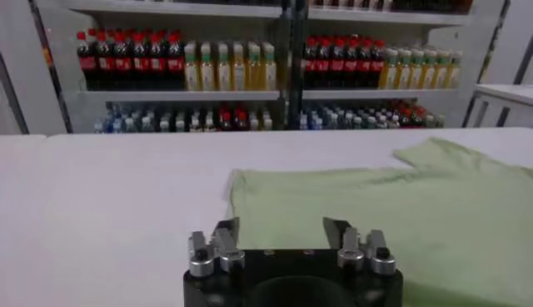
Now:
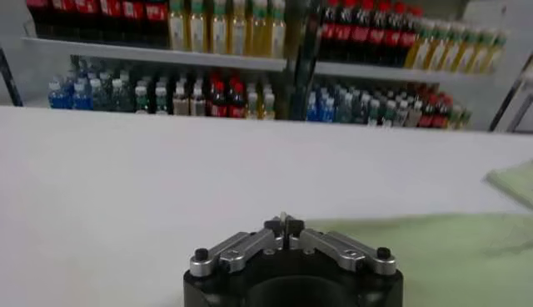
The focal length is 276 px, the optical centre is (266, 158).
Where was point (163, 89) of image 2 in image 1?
[182, 122]
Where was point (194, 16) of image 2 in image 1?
[204, 64]
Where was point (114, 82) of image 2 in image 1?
[143, 119]
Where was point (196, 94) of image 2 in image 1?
[208, 124]
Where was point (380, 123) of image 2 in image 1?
hidden
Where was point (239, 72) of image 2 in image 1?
[242, 104]
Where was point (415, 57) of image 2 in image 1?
[386, 79]
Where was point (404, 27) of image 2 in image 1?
[373, 57]
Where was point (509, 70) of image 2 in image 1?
[467, 83]
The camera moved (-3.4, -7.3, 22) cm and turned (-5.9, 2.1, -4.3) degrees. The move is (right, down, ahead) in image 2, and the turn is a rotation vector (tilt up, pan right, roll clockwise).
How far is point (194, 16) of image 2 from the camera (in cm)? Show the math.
Same point in image 1: (204, 64)
Lens distortion: small
Corrected for the turn = (204, 64) rotated by (5.9, -2.1, 4.3) degrees = (199, 25)
Disparity in y = 25 - 16 = 9 px, too small to triangulate
Depth by eye ~ 95.2 cm
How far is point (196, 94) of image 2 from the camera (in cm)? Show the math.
Same point in image 1: (208, 124)
Lens distortion: small
Corrected for the turn = (208, 124) rotated by (5.9, -2.1, 4.3) degrees = (200, 89)
Disparity in y = 89 - 94 = -5 px, too small to triangulate
Depth by eye ~ 107.6 cm
